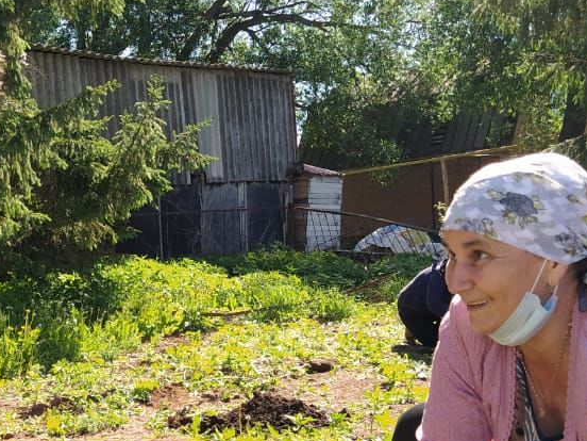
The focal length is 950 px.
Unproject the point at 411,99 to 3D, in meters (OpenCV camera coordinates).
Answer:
(2.87, -3.00, 24.95)

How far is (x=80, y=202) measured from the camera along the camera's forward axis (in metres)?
8.86

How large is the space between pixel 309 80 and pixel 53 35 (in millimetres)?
6965

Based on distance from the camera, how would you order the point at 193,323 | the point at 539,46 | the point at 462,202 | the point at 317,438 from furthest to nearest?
1. the point at 539,46
2. the point at 193,323
3. the point at 317,438
4. the point at 462,202

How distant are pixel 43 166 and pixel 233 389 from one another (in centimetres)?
289

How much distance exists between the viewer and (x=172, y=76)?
1713 centimetres

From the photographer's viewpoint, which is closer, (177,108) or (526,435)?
(526,435)

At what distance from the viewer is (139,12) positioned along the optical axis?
77.2ft

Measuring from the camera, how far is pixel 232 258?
599 inches

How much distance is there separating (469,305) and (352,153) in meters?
23.0

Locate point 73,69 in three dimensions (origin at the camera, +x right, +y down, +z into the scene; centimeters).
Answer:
(-338, -232, 1449)

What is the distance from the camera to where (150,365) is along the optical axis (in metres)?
6.54

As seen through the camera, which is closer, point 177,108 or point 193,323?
point 193,323

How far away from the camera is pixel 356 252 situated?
16.3 metres

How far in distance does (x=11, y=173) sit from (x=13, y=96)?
598 millimetres

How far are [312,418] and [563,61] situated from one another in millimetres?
6162

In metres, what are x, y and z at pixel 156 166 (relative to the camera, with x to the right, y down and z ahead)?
(-1.34, -0.53, 9.25)

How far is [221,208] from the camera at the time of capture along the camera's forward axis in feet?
57.3

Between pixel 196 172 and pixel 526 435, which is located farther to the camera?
pixel 196 172

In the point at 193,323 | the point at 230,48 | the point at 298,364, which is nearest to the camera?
the point at 298,364

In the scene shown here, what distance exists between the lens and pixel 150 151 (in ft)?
29.5

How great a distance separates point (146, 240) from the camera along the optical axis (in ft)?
50.4

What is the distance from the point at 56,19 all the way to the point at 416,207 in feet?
41.9
